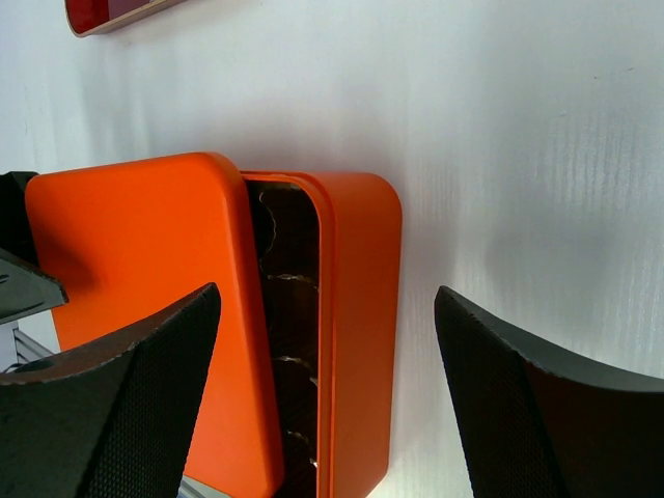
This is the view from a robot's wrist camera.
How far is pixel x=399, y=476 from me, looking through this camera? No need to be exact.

Approximately 9 in.

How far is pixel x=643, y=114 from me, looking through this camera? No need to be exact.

Approximately 5 in.

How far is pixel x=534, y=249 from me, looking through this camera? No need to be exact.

Approximately 6 in.

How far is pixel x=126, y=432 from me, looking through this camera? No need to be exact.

Approximately 3 in.

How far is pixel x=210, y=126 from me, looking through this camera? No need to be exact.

Approximately 11 in.

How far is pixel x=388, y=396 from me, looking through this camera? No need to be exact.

Approximately 8 in.

